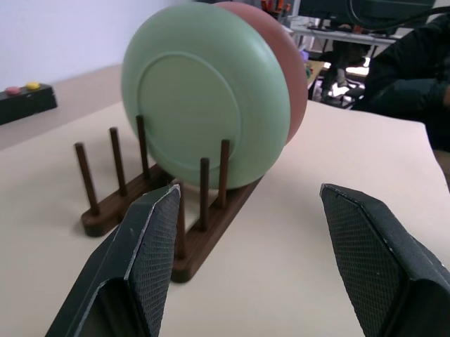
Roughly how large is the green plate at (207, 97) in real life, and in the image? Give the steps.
Physical size ≈ 17.8 cm
Endpoints: (153, 16), (260, 176)
Size in pixels = √((260 - 153)² + (176 - 16)²) = 192 px
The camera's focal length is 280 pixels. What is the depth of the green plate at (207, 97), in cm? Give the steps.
Distance from the camera = focal length × physical size / size in pixels = 280 × 17.8 / 192 = 26.0 cm
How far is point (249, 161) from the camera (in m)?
0.268
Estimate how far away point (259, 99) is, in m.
0.236
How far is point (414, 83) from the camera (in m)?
0.858
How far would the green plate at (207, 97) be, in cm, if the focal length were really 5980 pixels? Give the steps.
Distance from the camera = focal length × physical size / size in pixels = 5980 × 17.8 / 192 = 554.4 cm
